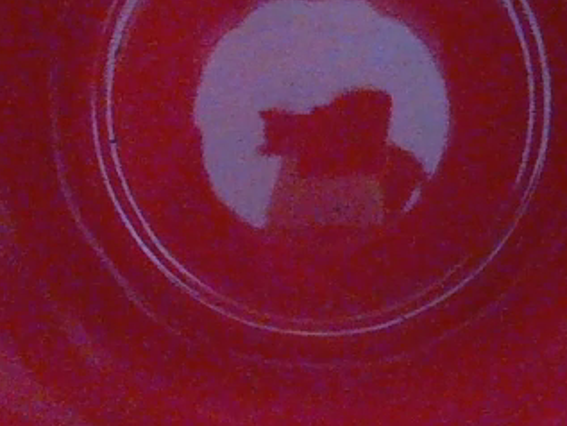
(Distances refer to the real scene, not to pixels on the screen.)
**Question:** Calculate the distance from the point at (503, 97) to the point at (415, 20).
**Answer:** 2.1 cm

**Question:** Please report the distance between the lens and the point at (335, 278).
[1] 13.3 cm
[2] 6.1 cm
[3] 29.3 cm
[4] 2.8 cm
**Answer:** [1] 13.3 cm

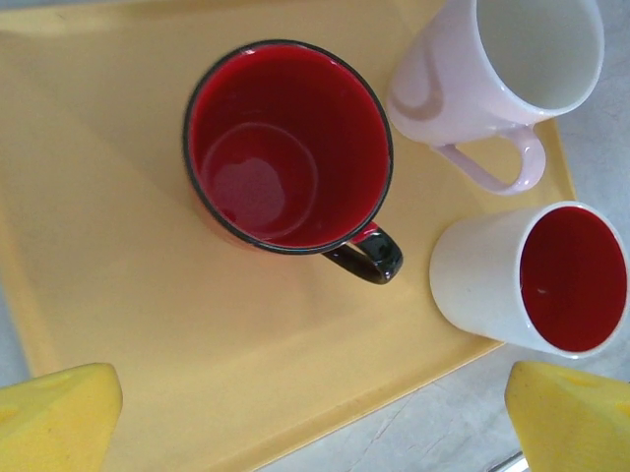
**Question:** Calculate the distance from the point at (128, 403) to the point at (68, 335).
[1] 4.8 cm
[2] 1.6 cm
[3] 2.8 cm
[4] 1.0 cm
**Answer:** [1] 4.8 cm

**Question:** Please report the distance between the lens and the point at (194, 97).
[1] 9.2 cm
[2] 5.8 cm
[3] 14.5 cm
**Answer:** [3] 14.5 cm

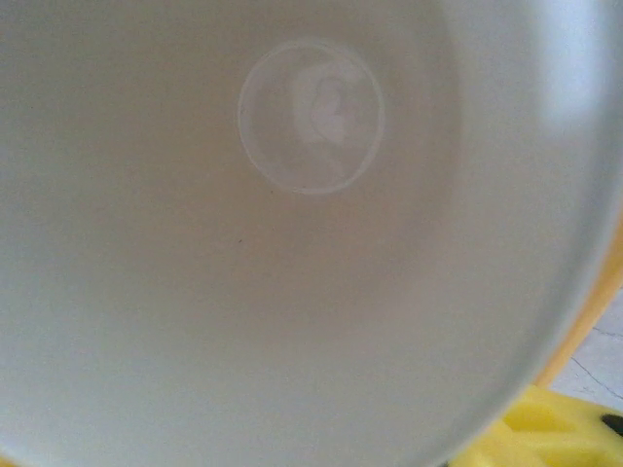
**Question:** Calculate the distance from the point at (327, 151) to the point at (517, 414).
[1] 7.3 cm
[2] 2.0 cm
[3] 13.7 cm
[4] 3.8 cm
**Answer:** [1] 7.3 cm

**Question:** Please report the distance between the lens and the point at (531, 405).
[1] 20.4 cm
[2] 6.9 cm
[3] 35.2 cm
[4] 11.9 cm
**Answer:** [2] 6.9 cm

